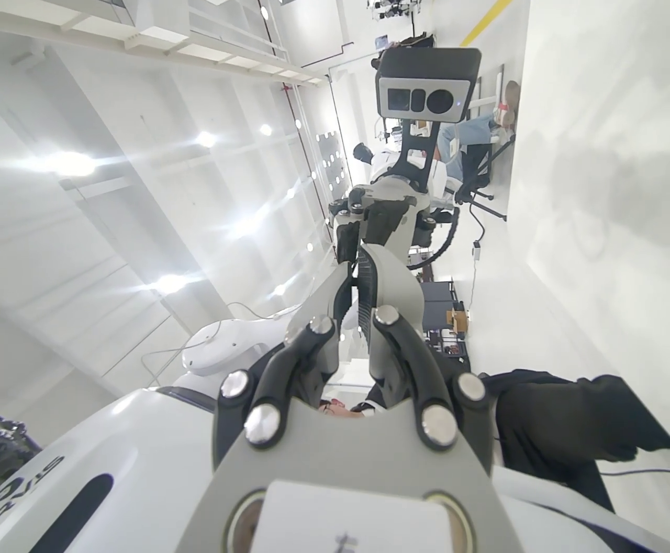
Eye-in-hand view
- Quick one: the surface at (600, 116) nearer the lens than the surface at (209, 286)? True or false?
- true
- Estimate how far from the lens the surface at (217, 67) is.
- 4.86 m.
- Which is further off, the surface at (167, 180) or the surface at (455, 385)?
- That's the surface at (167, 180).
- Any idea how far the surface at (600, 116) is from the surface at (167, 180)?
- It's about 5.30 m.
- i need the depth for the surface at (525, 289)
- I'd estimate 2.05 m.
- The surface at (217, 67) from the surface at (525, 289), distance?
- Estimated: 6.72 m.
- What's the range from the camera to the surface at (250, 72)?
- 5.53 m, roughly.
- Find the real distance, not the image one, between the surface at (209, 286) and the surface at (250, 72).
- Approximately 5.09 m.
